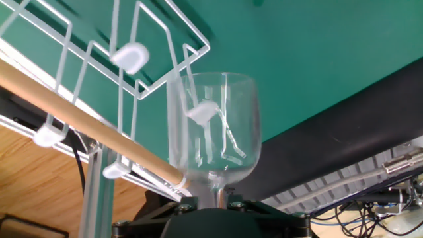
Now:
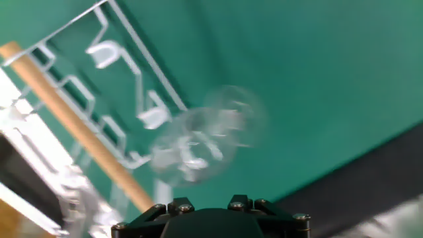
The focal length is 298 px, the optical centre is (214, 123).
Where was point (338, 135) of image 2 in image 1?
out of view
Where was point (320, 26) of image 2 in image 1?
out of view
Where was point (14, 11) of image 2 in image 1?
out of view
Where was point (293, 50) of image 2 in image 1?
out of view
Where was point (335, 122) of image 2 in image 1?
out of view
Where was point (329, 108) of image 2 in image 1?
out of view
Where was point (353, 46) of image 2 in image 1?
out of view
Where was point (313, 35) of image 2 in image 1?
out of view
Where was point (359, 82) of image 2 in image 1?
out of view
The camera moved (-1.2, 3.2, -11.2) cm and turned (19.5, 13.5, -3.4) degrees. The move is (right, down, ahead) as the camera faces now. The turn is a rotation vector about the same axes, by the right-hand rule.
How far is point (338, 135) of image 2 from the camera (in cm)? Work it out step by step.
Same point in image 1: out of view, so can't triangulate
Depth ≈ 45.1 cm
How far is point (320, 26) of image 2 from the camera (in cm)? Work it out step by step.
Same point in image 1: out of view, so can't triangulate
Depth ≈ 35.6 cm
